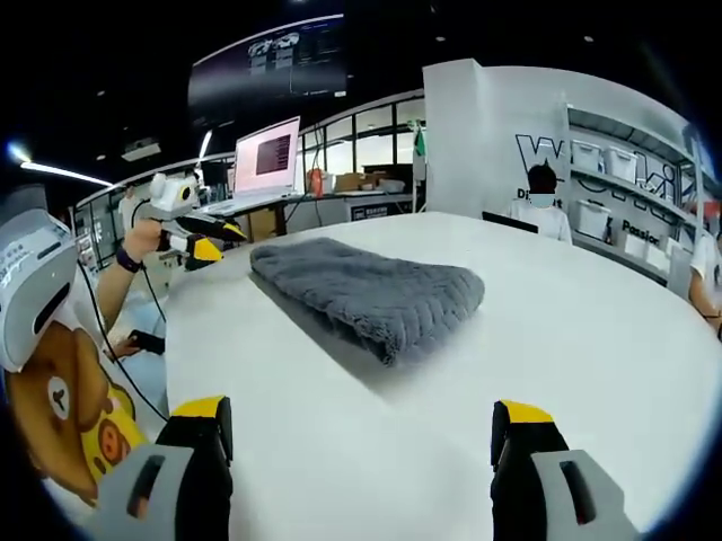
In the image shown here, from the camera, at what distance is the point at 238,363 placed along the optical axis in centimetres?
20.8

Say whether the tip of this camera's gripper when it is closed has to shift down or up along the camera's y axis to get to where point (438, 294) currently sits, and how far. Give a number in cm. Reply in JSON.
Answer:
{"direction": "up", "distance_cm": 4.9}

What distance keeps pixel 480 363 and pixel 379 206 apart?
242.0cm

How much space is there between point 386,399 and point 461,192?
2.721m

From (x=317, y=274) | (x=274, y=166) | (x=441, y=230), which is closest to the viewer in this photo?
(x=317, y=274)

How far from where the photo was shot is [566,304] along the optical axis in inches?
11.10

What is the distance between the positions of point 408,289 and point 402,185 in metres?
2.640

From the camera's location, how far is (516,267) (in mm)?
427

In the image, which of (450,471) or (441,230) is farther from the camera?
(441,230)

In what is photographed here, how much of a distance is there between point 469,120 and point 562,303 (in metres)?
2.703

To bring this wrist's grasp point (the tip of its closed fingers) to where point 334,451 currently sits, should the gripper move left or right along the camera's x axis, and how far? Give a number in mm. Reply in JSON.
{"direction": "left", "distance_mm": 31}

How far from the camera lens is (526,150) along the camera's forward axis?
170.6cm

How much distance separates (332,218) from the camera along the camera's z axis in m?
2.178

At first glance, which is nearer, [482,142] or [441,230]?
[441,230]

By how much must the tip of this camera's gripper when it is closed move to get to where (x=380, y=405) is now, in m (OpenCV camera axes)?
(0.002, 0.035, 0.041)

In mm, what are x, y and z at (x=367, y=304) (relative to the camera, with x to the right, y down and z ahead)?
(3, 14, 210)

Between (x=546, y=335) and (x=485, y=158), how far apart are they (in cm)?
258.8

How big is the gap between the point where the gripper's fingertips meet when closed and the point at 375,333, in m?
0.057

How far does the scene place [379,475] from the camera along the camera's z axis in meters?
0.115

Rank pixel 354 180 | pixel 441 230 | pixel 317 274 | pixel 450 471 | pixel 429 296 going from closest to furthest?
pixel 450 471 → pixel 429 296 → pixel 317 274 → pixel 441 230 → pixel 354 180

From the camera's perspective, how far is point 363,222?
2.823 feet

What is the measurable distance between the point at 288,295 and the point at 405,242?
1.156ft

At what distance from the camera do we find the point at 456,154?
225.1cm

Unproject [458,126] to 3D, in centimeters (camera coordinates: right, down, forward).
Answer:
(108.7, -185.5, 209.1)

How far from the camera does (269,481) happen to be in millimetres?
105

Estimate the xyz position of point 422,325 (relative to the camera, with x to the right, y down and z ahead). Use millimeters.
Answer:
(49, 30, 192)

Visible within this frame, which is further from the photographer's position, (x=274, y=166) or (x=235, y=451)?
(x=274, y=166)
